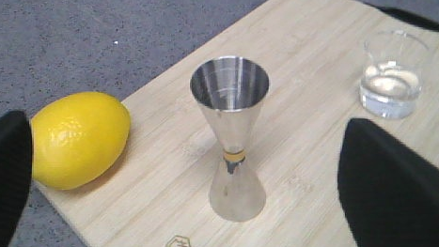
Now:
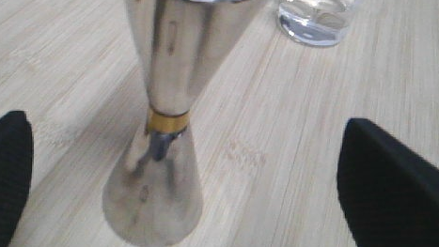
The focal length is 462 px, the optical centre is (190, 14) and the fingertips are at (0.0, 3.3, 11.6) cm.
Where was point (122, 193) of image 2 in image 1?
[216, 188]
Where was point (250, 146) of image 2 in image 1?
[305, 179]
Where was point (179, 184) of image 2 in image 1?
[243, 190]
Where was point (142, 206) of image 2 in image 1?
[225, 197]
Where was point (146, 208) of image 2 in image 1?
[227, 198]
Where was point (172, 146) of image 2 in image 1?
[236, 168]
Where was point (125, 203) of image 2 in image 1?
[217, 194]
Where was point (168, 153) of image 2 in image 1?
[234, 172]
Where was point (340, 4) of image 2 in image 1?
[408, 87]
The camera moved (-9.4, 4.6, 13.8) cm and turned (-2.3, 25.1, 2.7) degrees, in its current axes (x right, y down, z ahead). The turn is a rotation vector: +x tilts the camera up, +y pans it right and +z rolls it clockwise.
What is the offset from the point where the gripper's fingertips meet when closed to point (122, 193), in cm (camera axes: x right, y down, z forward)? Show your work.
Same point in image 1: (216, 188)
Lens distortion: small
With the camera's turn undone = (216, 188) rotated by (2.3, -25.1, -2.7) degrees = (14, 182)
Shift in x = 14 - 122 = -108 px
Pixels from centre = 14 - 190 = -176 px
Depth = (focal length * move right - pixels from centre * move ahead) / shift = (462 * (-9.4) - (-176) * 13.8) / (-108) = (-4342.8 - (-2428.8)) / (-108) = -1914 / (-108) = 17.7 cm
Right of the camera = (x - centre x) * depth / focal length = (122 - 190) * 17.7 / 462 = -2.6 cm
Down from the camera = (y - centre y) * depth / focal length = (193 - 14) * 17.7 / 462 = 6.9 cm
Offset = (right, down, depth) - fingertips = (-2.6, 6.9, 17.7) - (0.0, 3.3, 11.6) = (-2.6, 3.6, 6.1) cm
Between the fingers? no
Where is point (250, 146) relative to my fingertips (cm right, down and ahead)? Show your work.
Same point in image 1: (305, 179)
Lens distortion: small
With the camera's turn undone = (305, 179) rotated by (2.3, -25.1, -2.7) degrees = (106, 155)
Shift in x = 106 - 250 = -144 px
Pixels from centre = 106 - 190 = -84 px
Depth = (focal length * move right - pixels from centre * move ahead) / shift = (462 * (-9.4) - (-84) * 13.8) / (-144) = (-4342.8 - (-1159.2)) / (-144) = -3183.6 / (-144) = 22.1 cm
Right of the camera = (x - centre x) * depth / focal length = (250 - 190) * 22.1 / 462 = 2.9 cm
Down from the camera = (y - centre y) * depth / focal length = (146 - 14) * 22.1 / 462 = 6.3 cm
Offset = (right, down, depth) - fingertips = (2.9, 6.3, 22.1) - (0.0, 3.3, 11.6) = (2.9, 3.0, 10.5) cm
Between the fingers? no
